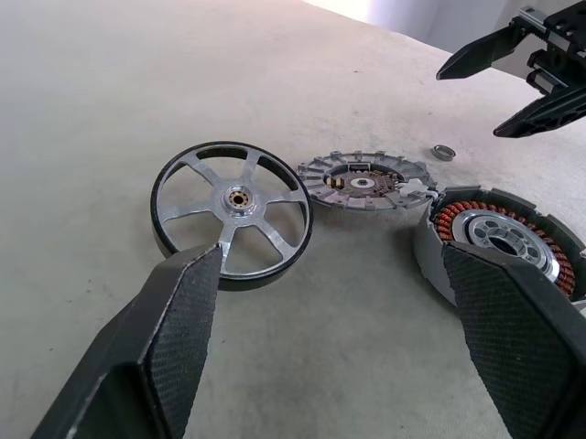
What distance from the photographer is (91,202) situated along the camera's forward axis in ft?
0.621

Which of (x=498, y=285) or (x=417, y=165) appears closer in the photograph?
(x=498, y=285)

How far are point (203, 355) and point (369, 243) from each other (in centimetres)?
14.2

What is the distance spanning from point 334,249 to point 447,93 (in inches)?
10.95

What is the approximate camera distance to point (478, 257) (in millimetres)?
84

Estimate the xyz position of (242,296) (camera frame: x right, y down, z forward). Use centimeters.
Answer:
(-2.4, 3.5, 17.0)

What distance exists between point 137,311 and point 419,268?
16.9cm

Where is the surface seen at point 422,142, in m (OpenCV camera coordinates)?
(0.107, -0.066, 0.304)

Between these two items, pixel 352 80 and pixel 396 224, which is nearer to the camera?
pixel 396 224

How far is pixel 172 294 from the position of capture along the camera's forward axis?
6.8cm

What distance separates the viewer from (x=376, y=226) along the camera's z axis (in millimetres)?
223

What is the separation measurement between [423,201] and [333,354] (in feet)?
0.332

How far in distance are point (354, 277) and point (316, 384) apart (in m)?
0.063

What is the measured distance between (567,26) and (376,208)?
0.177m

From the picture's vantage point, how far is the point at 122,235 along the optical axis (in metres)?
0.177

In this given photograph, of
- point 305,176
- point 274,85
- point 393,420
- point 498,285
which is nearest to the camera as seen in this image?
point 498,285

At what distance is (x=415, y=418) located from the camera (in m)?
0.143

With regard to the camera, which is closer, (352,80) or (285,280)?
(285,280)

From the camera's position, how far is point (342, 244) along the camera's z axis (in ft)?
0.680

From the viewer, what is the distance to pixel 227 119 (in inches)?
11.13

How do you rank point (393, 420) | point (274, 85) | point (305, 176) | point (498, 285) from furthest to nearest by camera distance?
point (274, 85) > point (305, 176) > point (393, 420) > point (498, 285)

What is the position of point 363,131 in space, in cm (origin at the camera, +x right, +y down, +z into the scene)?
(5.8, -7.5, 30.3)

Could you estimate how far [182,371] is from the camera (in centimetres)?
7.1
